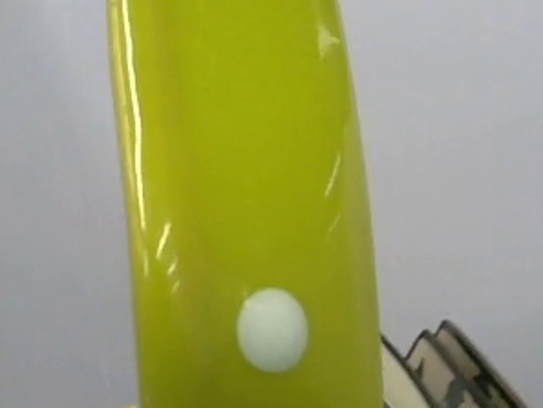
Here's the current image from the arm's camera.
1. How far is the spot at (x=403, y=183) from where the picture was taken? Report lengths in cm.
about 59.6 centimeters
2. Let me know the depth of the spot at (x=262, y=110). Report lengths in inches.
about 2.8 inches
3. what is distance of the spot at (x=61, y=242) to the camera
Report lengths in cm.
about 78.3 centimeters
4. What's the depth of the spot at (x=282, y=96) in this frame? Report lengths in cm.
about 7.1 centimeters
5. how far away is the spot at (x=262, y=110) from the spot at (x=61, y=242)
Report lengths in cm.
about 74.9 centimeters
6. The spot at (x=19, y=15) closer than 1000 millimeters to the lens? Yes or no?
yes
